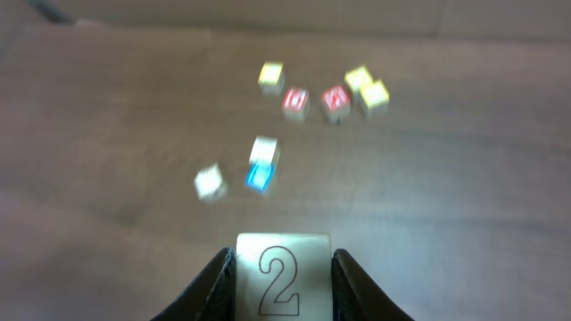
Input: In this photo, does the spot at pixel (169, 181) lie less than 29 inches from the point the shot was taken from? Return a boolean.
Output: True
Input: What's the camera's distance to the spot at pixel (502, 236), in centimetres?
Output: Around 31.4 centimetres.
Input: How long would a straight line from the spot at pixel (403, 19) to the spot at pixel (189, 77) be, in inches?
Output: Around 14.0 inches.
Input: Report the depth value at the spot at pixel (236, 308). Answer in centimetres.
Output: Around 8.7 centimetres.
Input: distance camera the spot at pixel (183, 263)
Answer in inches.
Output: Around 14.8 inches.
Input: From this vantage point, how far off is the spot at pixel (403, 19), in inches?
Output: Around 16.6 inches.
